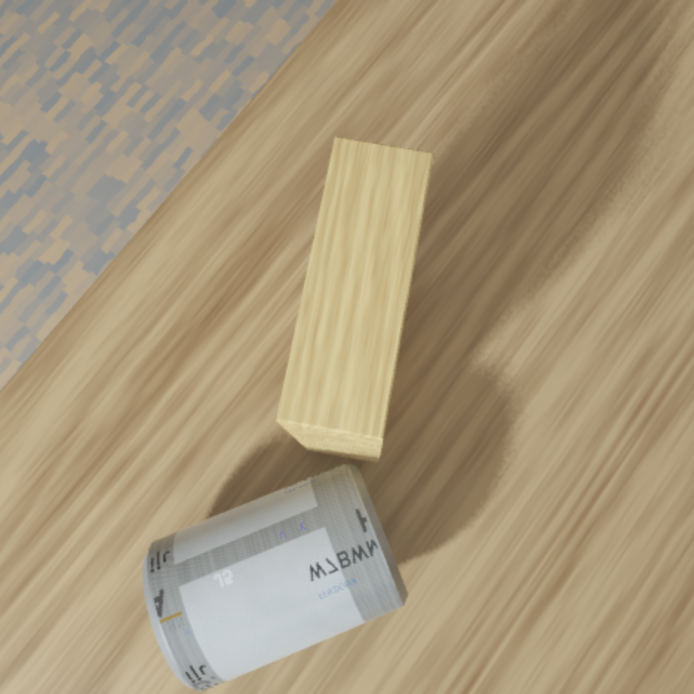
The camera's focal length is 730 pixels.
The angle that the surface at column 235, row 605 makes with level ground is 7°.
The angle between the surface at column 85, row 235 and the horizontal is 0°.
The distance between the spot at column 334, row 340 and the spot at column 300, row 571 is 11 centimeters.
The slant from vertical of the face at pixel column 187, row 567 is 59°.
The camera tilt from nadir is 12°.
